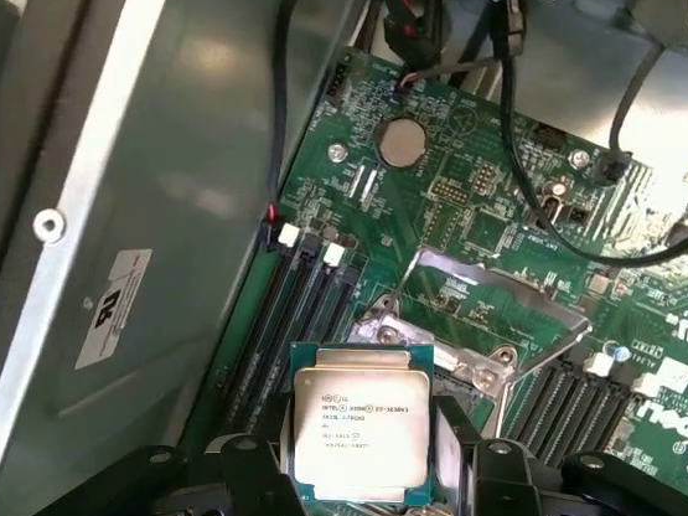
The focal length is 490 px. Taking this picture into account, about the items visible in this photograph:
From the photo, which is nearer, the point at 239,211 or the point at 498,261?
the point at 239,211

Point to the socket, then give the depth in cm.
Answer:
[491, 310], 21.4 cm

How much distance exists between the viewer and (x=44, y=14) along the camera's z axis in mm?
66

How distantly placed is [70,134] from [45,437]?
0.257ft

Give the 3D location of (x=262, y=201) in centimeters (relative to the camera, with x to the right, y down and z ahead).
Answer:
(-3.4, -2.3, 20.3)

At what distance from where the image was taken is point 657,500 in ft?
0.284

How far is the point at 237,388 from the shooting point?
0.731 feet

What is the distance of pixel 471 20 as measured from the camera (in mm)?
226

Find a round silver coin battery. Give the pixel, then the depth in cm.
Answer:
[402,143], 20.8 cm

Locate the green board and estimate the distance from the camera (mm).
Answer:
(474, 205), 212 mm

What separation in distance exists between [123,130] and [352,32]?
171 millimetres

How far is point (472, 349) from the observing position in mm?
216

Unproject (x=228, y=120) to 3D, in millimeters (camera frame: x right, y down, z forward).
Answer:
(-33, -39, 138)

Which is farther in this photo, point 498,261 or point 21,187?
point 498,261

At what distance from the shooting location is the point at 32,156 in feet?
0.223

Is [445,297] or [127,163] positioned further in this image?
[445,297]

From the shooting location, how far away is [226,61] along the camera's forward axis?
0.121m

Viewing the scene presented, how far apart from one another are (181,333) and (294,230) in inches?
2.41

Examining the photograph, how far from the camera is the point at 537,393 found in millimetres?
210

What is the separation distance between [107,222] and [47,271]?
0.098ft

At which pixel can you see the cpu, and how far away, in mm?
(357,422), 138 mm
